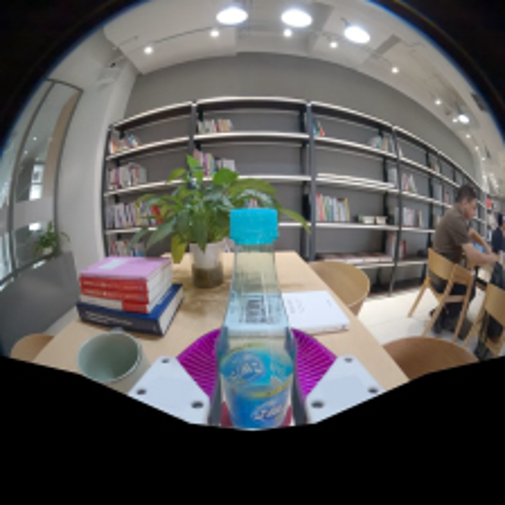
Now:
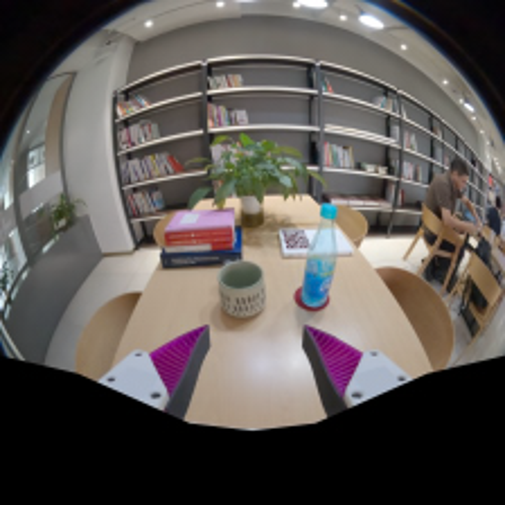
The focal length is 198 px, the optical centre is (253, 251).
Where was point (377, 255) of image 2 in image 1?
[379, 318]
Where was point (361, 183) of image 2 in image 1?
[359, 239]
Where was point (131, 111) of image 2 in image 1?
[122, 150]
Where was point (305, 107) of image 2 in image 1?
[296, 155]
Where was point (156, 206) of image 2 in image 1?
hidden
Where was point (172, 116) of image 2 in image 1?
[161, 162]
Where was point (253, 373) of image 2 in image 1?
out of view
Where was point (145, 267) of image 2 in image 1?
hidden
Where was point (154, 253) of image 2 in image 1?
hidden
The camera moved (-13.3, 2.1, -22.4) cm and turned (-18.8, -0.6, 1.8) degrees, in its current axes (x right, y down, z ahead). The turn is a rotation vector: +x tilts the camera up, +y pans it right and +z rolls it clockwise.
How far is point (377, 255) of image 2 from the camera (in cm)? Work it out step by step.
Same point in image 1: (379, 318)
Lens distortion: too large to triangulate
Depth ≈ 187.3 cm
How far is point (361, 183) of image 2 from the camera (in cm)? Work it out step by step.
Same point in image 1: (359, 239)
Lens distortion: too large to triangulate
Depth ≈ 213.8 cm
